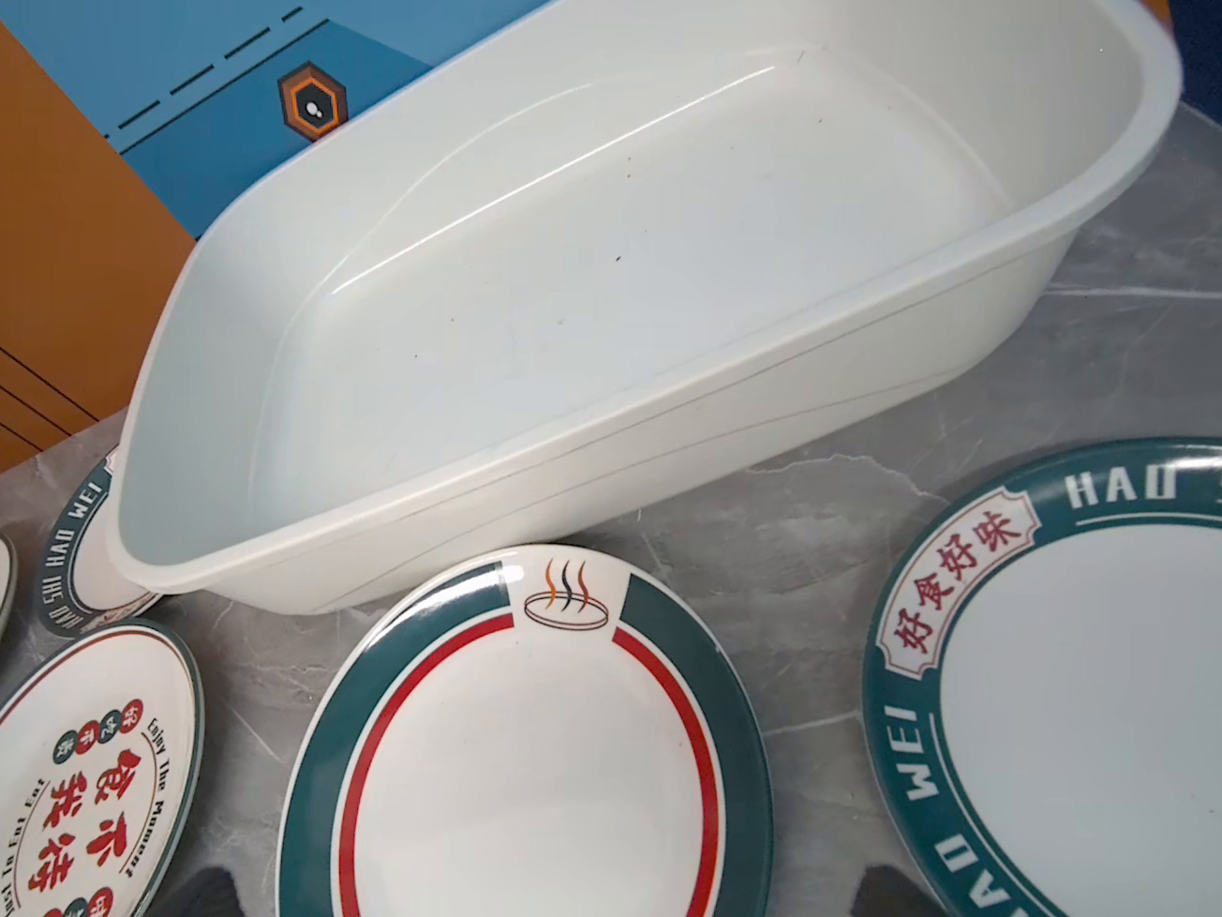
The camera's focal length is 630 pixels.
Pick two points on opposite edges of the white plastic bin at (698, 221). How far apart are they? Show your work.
Actual size ~ 46.0 cm
Opposite edges: (124, 432), (1164, 35)
Apparent size = sqrt((1164 - 124)**2 + (432 - 35)**2) = 1113 px
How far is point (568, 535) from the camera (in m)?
0.311
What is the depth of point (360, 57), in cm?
41.1
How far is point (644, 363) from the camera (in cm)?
34.1
